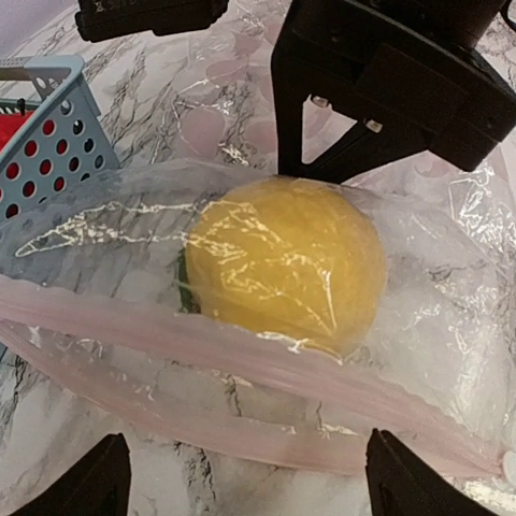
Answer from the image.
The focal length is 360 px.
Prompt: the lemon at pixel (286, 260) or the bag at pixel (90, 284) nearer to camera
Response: the lemon

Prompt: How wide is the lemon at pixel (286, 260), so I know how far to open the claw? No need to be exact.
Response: about 7 centimetres

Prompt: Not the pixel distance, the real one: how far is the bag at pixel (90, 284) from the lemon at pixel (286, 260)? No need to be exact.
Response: about 13 centimetres

